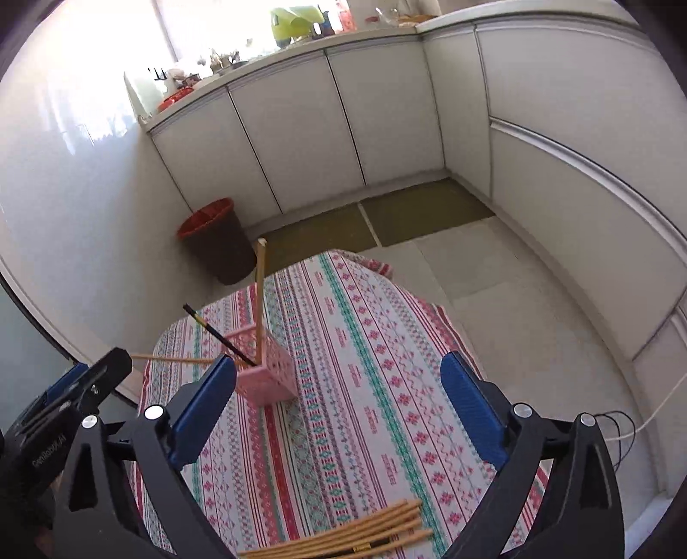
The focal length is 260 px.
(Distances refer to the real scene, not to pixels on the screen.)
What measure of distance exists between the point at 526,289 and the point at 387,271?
0.447 metres

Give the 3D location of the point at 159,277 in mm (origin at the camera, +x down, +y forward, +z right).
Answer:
(-23, 771, -629)

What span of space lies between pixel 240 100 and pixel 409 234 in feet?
2.801

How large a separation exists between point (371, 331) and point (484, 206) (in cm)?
87.7

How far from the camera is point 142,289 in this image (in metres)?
0.675

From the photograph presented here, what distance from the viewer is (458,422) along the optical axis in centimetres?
26.5

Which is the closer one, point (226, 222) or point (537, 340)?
point (537, 340)

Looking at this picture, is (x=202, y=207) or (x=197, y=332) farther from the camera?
(x=202, y=207)

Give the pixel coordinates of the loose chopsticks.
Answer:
(343, 533)

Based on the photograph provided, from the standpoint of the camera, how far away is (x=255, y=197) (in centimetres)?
110.1

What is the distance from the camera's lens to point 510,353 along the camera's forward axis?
1.760 ft

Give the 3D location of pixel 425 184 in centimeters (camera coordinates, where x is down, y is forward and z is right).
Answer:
(-48.9, 118.1, 42.0)

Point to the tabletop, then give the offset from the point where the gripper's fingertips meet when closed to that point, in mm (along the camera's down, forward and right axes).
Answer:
(365,366), offset (79, 233, 36)

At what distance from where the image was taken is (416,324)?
0.386 meters

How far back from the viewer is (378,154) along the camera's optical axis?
1.049 meters

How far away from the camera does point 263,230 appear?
1.237m

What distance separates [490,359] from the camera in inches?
21.59

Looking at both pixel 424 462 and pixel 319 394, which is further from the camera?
pixel 319 394

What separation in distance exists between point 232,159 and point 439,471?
118.2 cm
